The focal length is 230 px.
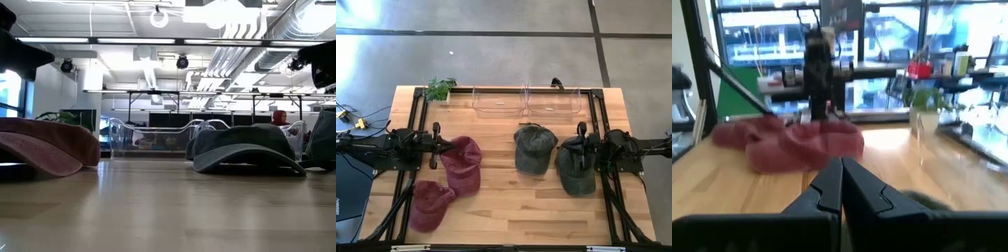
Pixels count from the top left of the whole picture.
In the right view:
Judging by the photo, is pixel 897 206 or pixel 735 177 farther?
pixel 735 177

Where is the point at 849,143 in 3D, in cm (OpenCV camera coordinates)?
(2.0, 4.0, 51.7)

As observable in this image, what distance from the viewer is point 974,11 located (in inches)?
121.74

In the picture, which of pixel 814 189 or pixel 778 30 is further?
pixel 778 30

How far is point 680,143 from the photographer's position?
631mm

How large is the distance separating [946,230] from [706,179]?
516 mm

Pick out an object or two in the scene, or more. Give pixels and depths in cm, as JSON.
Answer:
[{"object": "red caps", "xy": [797, 143], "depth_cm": 49.3}]

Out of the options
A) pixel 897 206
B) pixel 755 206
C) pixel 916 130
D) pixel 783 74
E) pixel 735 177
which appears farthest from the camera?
pixel 916 130

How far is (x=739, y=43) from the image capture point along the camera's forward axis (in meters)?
2.93

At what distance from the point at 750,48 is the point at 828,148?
9.676 feet

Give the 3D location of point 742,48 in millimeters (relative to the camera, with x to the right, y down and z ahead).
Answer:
(-1315, -1040, 2953)

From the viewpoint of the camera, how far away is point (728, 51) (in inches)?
115.92

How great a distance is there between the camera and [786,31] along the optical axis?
2.96 meters

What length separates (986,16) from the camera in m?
3.09

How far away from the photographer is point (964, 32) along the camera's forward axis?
3179 millimetres

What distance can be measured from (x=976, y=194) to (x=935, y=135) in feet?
0.94

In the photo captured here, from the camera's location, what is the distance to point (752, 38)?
2.93m

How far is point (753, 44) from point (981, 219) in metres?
3.34
